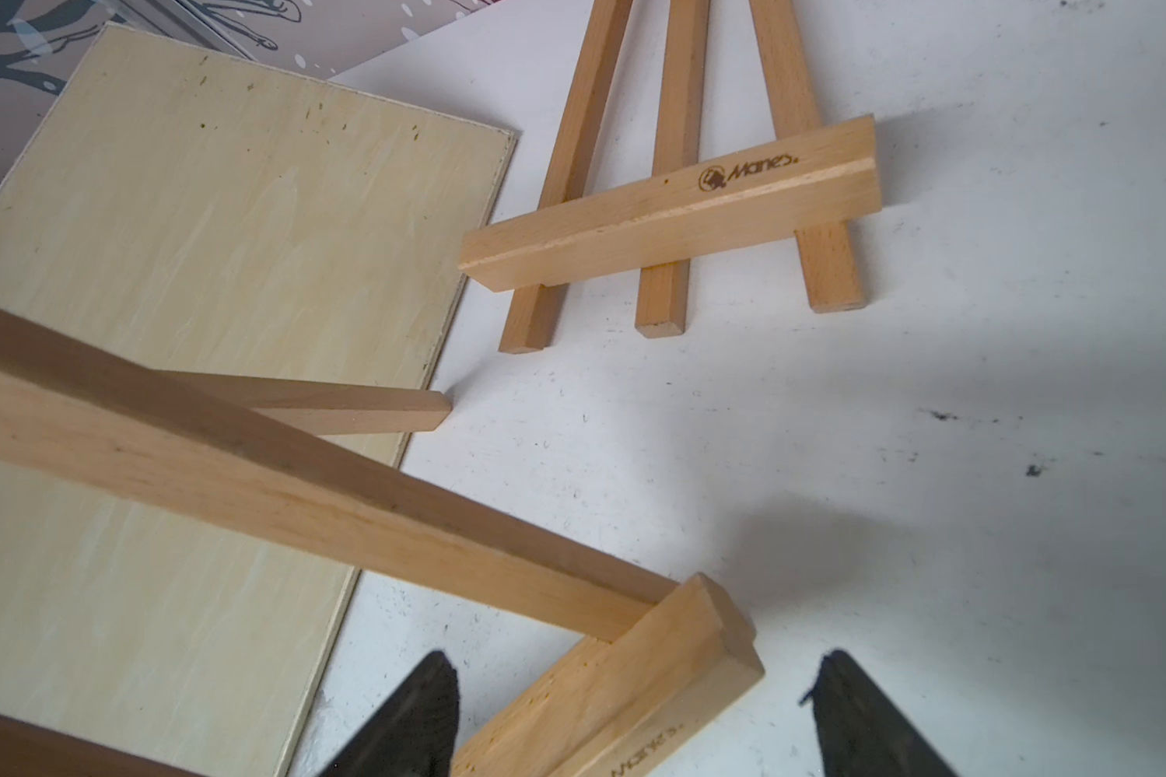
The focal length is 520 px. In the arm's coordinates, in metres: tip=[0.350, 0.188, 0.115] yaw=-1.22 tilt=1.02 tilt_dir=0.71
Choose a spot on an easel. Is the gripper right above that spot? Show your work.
Easel: at (134, 440)
Going straight down, the gripper lands at: (789, 671)
Offset right in the picture ≈ -0.061 m
Offset up in the picture ≈ 0.033 m
Picture right, in the arm's axes = (cos(yaw), sin(yaw)) = (cos(-1.22), sin(-1.22)) = (0.344, -0.939)
Picture up, in the arm's axes = (-sin(yaw), cos(yaw)) = (0.939, 0.344)
Move = offset right × picture right + offset up × picture up = -0.061 × (0.344, -0.939) + 0.033 × (0.939, 0.344) = (0.010, 0.069) m
Goal = tip + move = (0.350, 0.188) + (0.010, 0.069) = (0.360, 0.257) m
Length of the move = √(0.010² + 0.069²) = 0.070 m
Lined up (within 0.02 m)? 0.070 ≥ 0.02, so no
